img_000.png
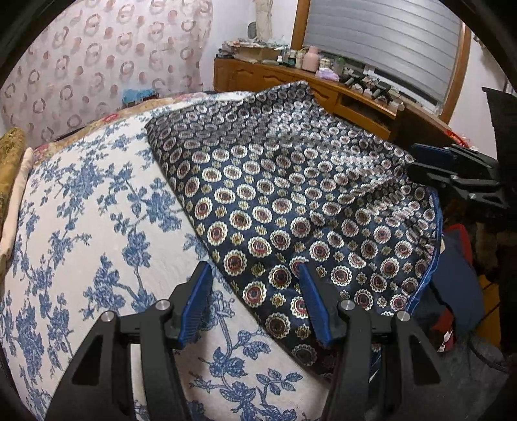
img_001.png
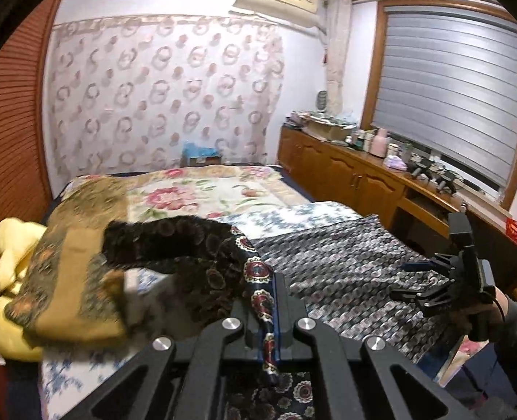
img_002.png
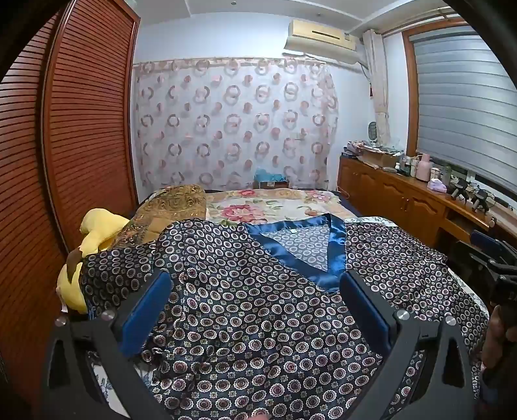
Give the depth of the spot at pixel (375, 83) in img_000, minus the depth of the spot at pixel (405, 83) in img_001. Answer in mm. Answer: -455mm.
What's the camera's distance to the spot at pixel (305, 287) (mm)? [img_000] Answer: 99mm.
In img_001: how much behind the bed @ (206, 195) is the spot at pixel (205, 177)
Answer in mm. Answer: 204mm.
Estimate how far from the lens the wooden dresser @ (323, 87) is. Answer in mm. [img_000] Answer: 1056mm.
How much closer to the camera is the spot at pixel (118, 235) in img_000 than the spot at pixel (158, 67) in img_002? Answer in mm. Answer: 1412mm.
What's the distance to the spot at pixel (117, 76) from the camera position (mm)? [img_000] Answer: 1137mm.
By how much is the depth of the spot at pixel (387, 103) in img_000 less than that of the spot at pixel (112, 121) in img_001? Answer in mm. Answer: 592mm.
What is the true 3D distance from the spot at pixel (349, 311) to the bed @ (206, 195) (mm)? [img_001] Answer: 1009mm.
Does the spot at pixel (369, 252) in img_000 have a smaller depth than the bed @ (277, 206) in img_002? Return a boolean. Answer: True
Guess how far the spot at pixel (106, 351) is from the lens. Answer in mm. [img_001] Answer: 170mm.
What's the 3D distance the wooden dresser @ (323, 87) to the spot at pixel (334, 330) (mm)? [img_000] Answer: 1392mm.
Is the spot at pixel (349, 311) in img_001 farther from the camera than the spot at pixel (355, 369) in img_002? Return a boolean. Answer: True
